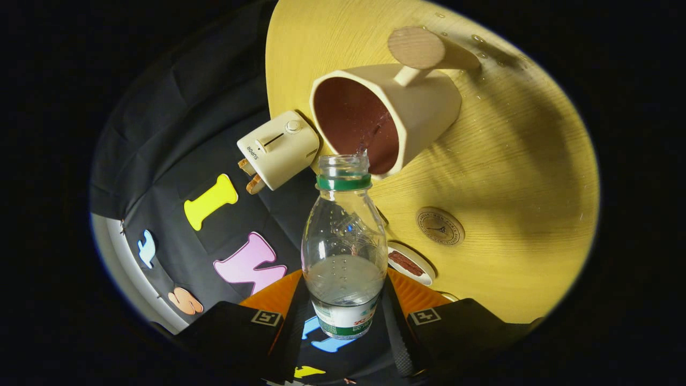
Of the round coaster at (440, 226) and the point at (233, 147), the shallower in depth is the round coaster at (440, 226).
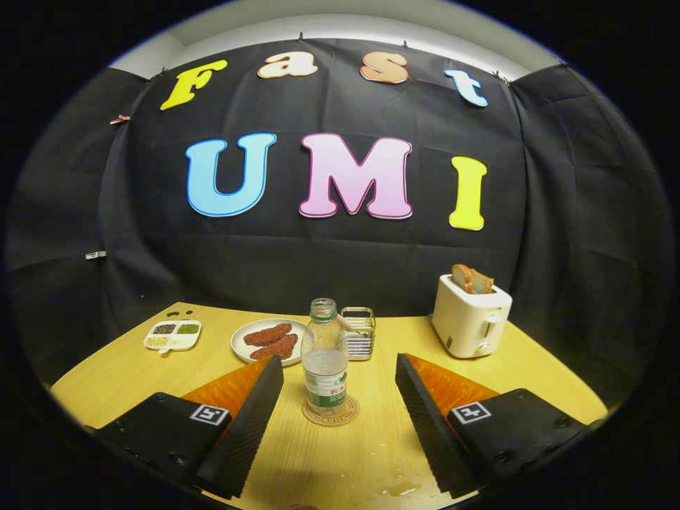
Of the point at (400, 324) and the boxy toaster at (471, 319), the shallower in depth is the boxy toaster at (471, 319).
